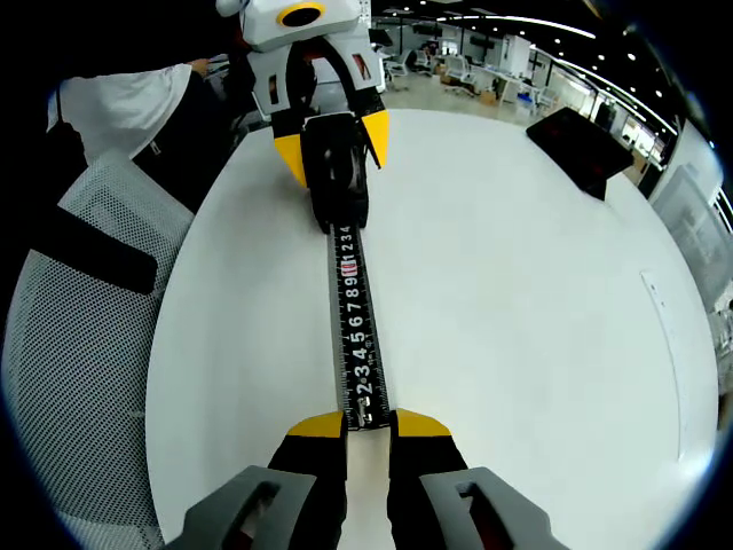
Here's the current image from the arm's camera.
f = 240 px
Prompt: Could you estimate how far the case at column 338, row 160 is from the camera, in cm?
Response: 15.8 cm

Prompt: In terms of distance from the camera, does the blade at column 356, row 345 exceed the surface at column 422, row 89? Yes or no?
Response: No

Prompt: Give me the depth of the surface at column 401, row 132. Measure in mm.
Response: 288 mm

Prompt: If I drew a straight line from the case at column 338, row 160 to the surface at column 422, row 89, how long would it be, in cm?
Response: 388.8 cm

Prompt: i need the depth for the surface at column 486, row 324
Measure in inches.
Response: 5.7 in

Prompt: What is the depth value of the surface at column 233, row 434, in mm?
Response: 115 mm

